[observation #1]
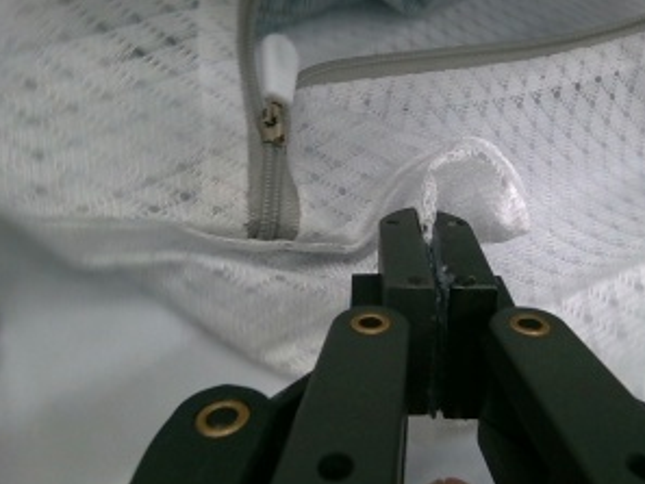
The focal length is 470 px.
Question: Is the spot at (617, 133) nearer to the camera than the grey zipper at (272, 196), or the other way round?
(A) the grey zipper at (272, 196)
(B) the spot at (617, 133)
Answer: (A)

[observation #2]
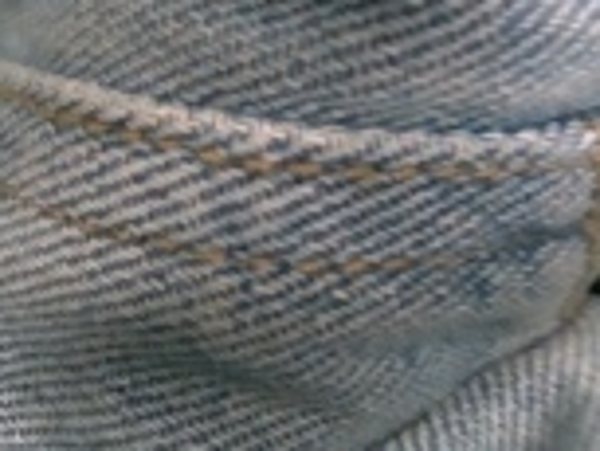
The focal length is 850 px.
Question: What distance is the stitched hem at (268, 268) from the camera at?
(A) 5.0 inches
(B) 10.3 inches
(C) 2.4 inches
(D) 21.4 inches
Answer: (C)

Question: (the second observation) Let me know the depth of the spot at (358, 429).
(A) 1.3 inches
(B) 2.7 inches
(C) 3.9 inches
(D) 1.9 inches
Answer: (B)

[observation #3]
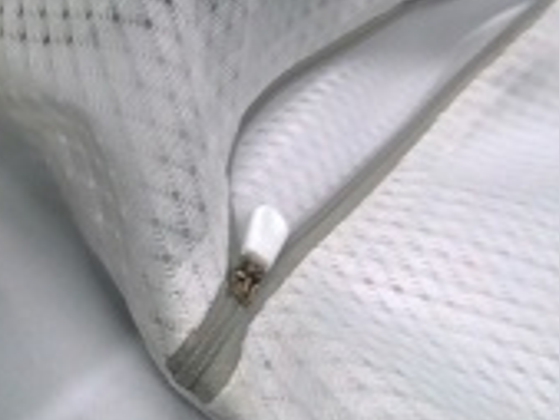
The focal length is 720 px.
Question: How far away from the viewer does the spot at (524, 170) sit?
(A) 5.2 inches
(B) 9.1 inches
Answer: (B)

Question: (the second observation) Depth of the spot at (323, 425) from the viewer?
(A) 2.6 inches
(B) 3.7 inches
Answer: (A)

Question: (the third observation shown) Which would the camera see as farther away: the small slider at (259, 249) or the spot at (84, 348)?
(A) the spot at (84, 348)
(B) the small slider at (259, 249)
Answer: (B)

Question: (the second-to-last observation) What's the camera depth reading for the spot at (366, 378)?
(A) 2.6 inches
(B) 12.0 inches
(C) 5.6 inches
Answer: (A)

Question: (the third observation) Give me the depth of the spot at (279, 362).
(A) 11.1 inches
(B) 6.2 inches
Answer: (B)

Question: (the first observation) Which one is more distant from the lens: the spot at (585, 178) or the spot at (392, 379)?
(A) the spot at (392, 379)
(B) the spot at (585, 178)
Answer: (B)

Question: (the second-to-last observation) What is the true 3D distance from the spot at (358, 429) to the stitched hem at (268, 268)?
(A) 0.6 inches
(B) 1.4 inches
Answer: (A)

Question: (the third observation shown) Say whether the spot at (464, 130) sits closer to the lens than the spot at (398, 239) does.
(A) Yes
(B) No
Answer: (B)

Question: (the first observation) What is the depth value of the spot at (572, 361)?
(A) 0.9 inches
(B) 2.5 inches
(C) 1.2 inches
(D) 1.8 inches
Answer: (B)

